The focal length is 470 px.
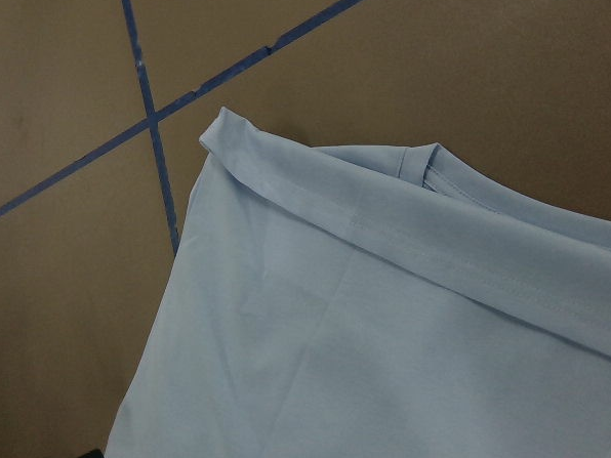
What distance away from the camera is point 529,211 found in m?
0.28

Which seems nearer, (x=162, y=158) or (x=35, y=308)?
(x=162, y=158)

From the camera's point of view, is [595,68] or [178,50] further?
[178,50]

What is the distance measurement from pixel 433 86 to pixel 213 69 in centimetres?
18.5

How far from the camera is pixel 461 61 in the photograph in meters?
0.30

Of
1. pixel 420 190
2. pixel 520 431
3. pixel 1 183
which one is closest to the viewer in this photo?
pixel 520 431

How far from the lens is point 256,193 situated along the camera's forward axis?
358 mm

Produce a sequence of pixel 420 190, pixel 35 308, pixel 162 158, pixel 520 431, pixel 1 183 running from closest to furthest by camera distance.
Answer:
pixel 520 431
pixel 420 190
pixel 162 158
pixel 35 308
pixel 1 183

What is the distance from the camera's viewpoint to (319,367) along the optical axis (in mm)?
320

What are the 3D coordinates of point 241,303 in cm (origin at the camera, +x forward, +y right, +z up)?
(35.3, -4.8, -5.6)

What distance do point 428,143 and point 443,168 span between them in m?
0.02

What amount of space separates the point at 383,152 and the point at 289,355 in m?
0.15

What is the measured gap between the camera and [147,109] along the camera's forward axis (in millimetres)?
424

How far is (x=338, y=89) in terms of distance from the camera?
34.1cm

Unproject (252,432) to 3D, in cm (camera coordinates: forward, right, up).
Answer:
(33.3, -3.7, -14.4)

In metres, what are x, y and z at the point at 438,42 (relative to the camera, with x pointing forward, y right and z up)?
(0.313, 0.088, 0.124)

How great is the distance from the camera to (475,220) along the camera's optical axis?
0.946ft

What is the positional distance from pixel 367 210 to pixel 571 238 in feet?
0.40

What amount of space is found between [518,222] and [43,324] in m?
0.42

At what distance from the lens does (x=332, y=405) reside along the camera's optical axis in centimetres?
31.2

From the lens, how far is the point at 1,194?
0.51 metres

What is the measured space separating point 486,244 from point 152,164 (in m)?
0.28

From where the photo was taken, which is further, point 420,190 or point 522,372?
point 420,190
